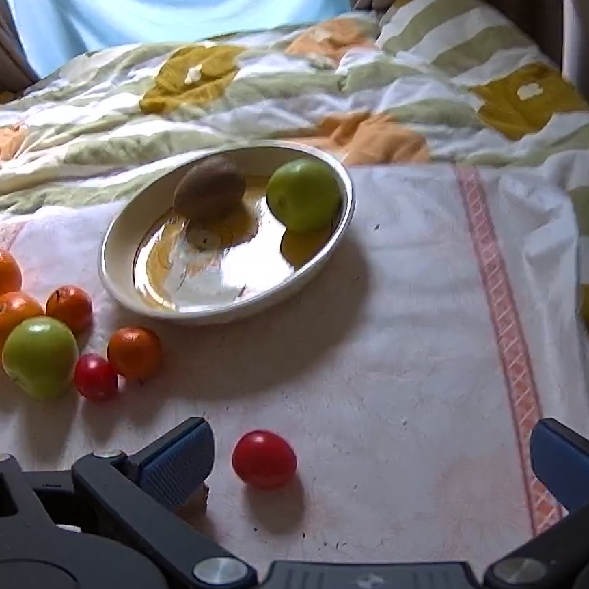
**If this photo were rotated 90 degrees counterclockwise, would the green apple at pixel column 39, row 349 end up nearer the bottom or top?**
bottom

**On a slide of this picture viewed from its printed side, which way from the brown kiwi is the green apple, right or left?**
left

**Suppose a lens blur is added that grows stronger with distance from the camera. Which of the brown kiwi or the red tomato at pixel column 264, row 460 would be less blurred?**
the red tomato

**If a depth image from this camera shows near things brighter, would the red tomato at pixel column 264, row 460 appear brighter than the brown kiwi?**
yes

